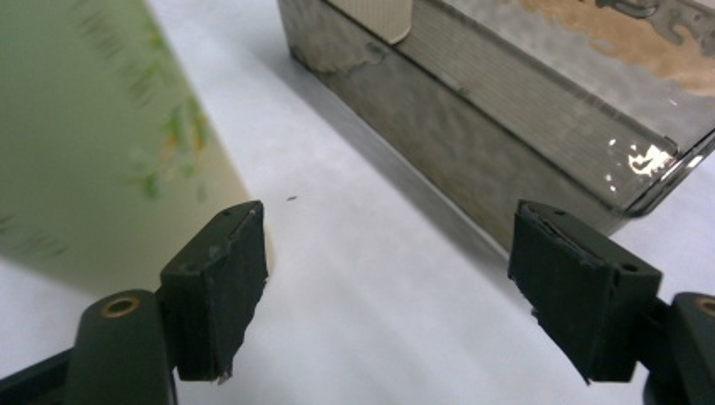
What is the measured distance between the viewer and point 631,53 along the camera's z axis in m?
0.236

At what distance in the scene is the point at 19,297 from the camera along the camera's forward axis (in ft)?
0.673

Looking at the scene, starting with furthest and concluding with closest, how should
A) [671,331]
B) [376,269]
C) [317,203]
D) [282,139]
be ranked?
[282,139]
[317,203]
[376,269]
[671,331]

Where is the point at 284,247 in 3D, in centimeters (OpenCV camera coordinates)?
(-4.3, 2.7, 21.6)

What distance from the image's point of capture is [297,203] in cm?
23.1

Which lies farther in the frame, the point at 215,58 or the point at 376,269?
the point at 215,58

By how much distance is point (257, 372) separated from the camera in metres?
0.182

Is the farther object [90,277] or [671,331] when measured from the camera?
[90,277]

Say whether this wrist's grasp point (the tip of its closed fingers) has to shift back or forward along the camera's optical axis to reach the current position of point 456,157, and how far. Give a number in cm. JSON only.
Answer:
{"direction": "forward", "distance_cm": 8.1}

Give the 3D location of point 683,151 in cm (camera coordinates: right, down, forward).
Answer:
(21.4, -3.3, 23.8)

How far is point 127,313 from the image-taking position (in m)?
0.063

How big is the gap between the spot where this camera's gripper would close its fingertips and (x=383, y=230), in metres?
0.108

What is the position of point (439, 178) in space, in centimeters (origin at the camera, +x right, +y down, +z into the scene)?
(4.9, -1.4, 22.0)

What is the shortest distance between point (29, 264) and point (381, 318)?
146 mm

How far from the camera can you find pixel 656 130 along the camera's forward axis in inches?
9.74

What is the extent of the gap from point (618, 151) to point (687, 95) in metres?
0.047

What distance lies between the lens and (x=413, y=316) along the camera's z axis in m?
0.193

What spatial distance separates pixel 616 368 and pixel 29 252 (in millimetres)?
139

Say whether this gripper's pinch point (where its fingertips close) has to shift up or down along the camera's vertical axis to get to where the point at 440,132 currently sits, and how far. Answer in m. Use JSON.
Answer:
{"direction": "up", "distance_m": 0.043}

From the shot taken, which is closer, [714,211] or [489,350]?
[489,350]

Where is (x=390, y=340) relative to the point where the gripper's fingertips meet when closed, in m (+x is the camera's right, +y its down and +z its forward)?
(0.008, 0.064, 0.076)

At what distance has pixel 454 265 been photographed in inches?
8.14

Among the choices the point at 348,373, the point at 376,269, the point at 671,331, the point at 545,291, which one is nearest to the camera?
the point at 671,331

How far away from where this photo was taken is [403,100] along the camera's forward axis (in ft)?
0.668

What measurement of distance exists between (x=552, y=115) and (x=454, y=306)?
160mm

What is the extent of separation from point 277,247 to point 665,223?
0.230 metres

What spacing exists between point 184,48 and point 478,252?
28.9 centimetres
